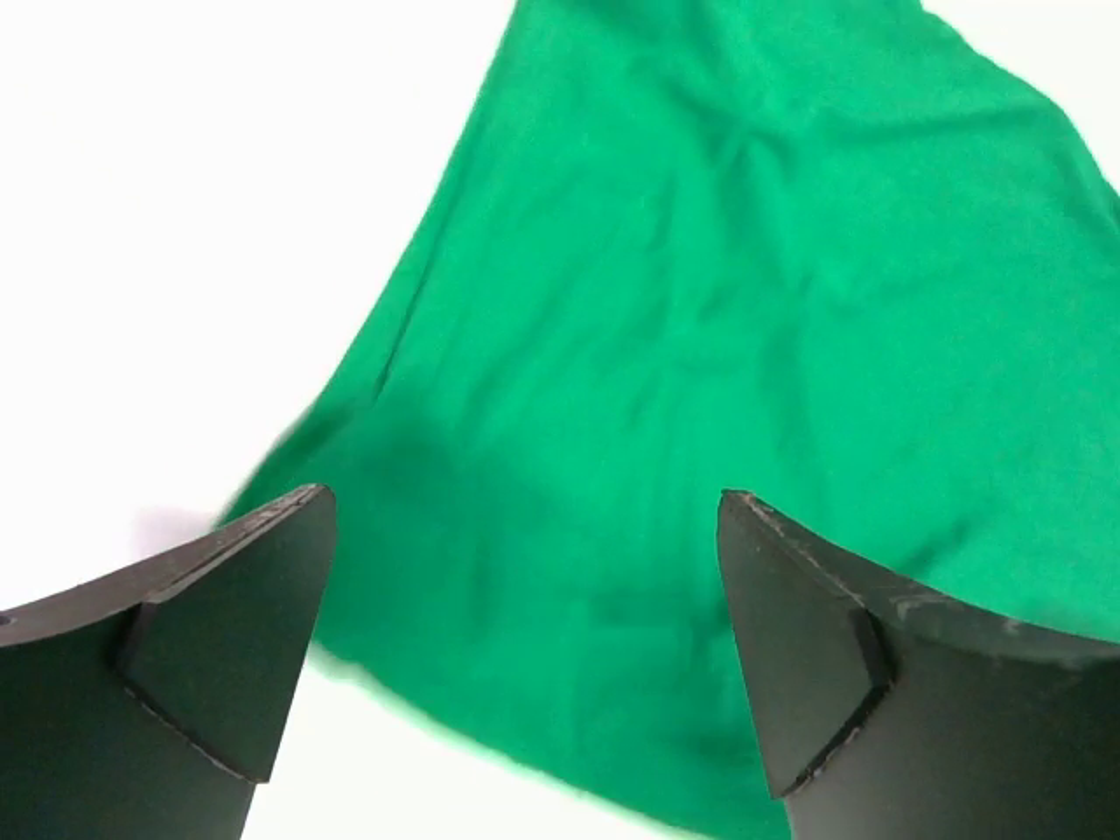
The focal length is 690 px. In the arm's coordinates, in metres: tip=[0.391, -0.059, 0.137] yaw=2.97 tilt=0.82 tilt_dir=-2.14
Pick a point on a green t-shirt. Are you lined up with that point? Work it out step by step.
Green t-shirt: pixel (753, 350)
Spot straight below the gripper: (414, 427)
Offset right in the image ~ 0.150 m
Offset up in the image ~ 0.027 m
Image right, in the arm's axes = (cos(yaw), sin(yaw)) = (cos(2.97), sin(2.97)) = (-0.985, 0.171)
Image up, in the arm's axes = (-sin(yaw), cos(yaw)) = (-0.171, -0.985)
Move = offset right * image right + offset up * image up = 0.150 * (-0.985, 0.171) + 0.027 * (-0.171, -0.985) = (-0.152, -0.001) m
Goal = tip + move = (0.391, -0.059) + (-0.152, -0.001) = (0.239, -0.060) m
Length of the move = sqrt((-0.152)**2 + (-0.001)**2) = 0.152 m
Lined up (within 0.02 m)? 0.152 >= 0.02, so no
